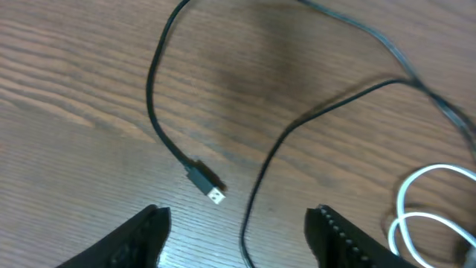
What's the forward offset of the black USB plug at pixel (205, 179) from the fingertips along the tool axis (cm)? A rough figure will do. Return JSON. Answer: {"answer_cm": 11}
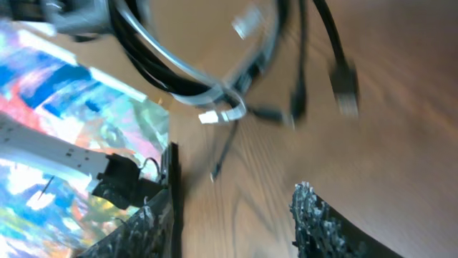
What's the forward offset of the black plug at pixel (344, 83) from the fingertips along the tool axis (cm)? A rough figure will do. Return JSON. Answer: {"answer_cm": 21}
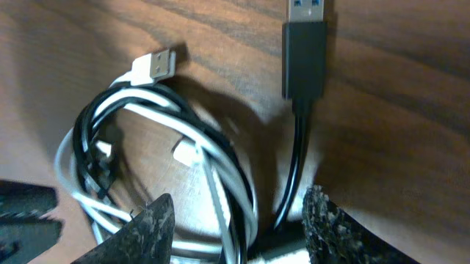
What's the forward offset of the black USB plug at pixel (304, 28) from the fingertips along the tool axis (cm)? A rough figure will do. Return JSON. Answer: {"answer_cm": 2}
